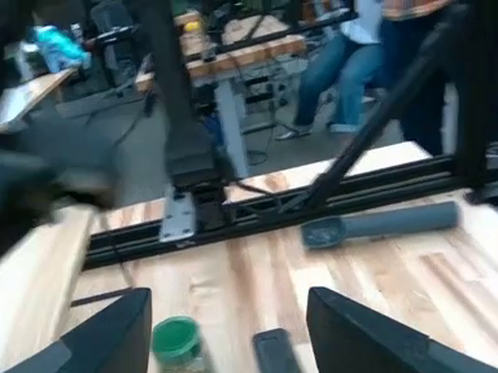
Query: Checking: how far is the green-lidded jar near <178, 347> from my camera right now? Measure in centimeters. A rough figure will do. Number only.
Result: 34
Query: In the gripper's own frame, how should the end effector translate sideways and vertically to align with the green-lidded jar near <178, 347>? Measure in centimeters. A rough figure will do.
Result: left 3; down 14
